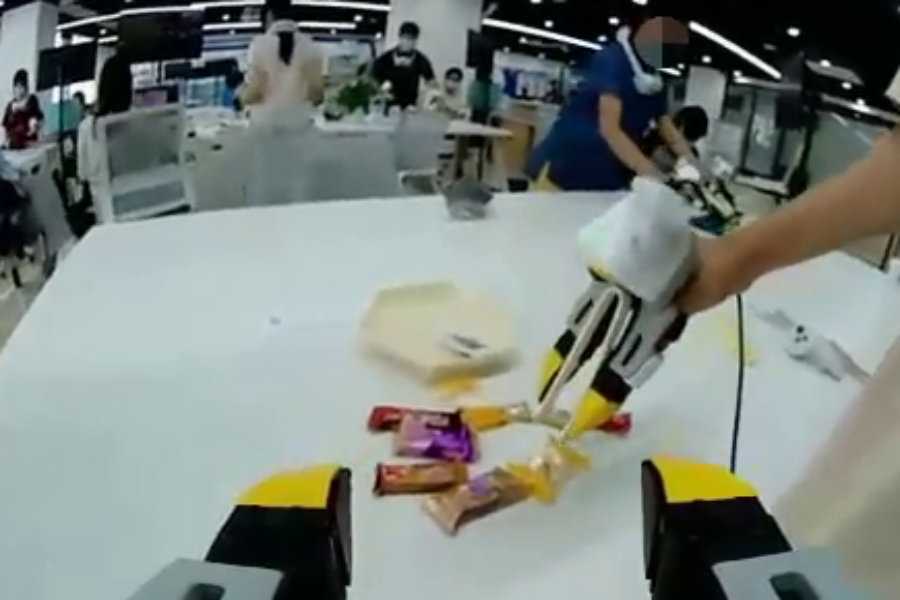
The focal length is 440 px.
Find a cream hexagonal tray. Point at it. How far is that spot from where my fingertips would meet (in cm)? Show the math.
Where the fingertips would meet: at (479, 432), depth ≈ 12.4 cm
Cream hexagonal tray: at (437, 330), depth ≈ 59.1 cm
Forward = object depth − fingertip depth = 59.1 − 12.4 = 46.7 cm
Right of the fingertips ≈ -6.6 cm
Down from the fingertips ≈ 4.1 cm
Straight-line distance = √(forward² + right² + down²) = √(46.7² + (-6.6)² + 4.1²) = 47.3 cm
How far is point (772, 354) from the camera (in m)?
0.618
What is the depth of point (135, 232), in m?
0.783
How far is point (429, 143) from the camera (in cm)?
255.8
